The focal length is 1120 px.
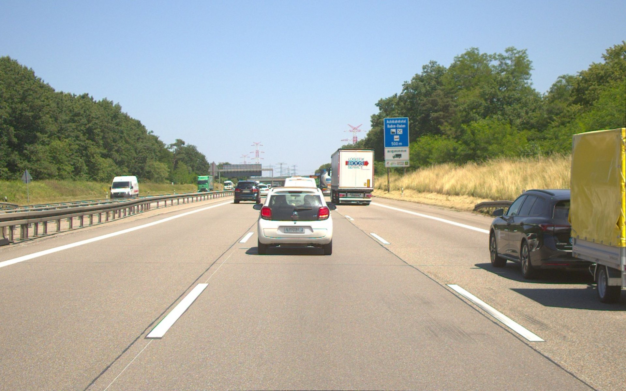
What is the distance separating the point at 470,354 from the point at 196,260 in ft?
39.5

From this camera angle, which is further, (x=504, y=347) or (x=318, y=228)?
(x=318, y=228)

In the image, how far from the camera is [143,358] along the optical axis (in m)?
9.68

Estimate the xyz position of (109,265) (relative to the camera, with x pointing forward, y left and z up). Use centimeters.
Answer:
(2014, 363, -133)

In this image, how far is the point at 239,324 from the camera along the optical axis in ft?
39.8

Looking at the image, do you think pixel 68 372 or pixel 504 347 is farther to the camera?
pixel 504 347

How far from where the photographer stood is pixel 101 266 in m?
20.1

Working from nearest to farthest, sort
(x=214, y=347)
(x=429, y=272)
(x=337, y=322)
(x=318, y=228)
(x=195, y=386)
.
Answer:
(x=195, y=386) < (x=214, y=347) < (x=337, y=322) < (x=429, y=272) < (x=318, y=228)

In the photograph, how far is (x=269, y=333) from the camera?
38.0ft

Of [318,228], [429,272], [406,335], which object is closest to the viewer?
[406,335]

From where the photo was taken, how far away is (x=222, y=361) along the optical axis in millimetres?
9639

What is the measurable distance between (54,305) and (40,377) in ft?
17.3

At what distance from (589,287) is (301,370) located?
316 inches

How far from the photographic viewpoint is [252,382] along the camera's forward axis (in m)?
8.62

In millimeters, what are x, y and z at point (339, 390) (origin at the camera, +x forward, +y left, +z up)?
(8335, -217, -1473)

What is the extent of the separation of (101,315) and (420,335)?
12.5ft

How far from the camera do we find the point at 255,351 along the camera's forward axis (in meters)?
10.4

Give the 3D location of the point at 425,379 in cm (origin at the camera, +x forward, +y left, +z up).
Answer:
(888, -92, -149)

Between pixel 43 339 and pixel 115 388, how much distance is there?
2817 mm

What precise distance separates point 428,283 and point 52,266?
22.7 ft

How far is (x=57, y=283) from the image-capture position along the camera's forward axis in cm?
1676

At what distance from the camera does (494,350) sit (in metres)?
10.5

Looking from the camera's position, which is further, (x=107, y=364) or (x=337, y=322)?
(x=337, y=322)
